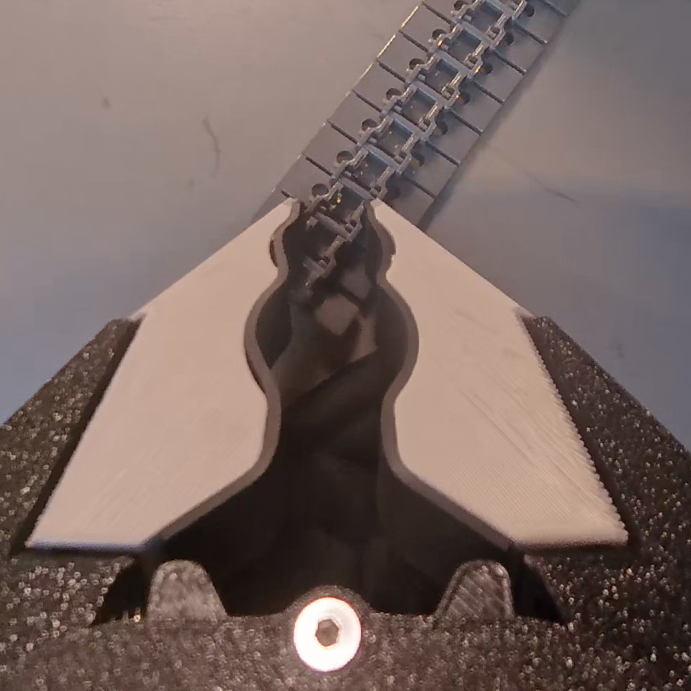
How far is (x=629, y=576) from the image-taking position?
0.07m

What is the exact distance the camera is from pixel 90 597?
0.06 metres

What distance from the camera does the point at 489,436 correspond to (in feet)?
0.26

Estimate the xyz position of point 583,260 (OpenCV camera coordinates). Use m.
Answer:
(0.068, -0.026, 0.163)

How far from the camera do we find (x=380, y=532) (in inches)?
5.72

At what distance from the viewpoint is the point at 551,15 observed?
0.17 metres

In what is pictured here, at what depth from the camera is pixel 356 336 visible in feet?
0.51

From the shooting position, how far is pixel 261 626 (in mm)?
60

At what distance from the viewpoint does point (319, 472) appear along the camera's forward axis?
14.4 centimetres

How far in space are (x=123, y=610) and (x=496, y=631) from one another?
0.04 m

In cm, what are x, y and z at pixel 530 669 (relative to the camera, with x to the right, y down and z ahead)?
(1.6, 2.7, 5.4)

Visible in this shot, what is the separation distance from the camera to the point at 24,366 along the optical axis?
14.9 cm

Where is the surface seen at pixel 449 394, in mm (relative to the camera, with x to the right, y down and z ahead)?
(15, 6, 84)
